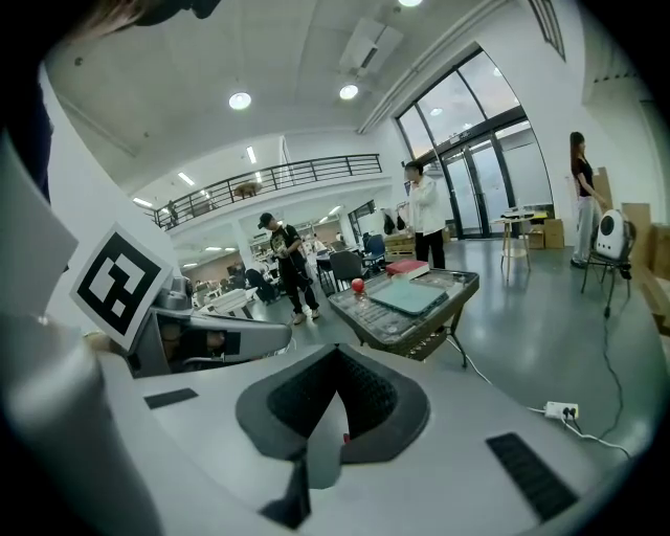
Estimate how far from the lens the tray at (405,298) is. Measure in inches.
approximately 26.2in
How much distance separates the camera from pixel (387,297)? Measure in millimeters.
approximately 739mm
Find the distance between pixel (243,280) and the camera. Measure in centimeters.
approximately 417.1cm
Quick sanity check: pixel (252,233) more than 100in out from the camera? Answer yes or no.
yes
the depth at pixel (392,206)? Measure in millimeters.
approximately 5335mm
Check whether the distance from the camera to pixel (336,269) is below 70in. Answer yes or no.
no
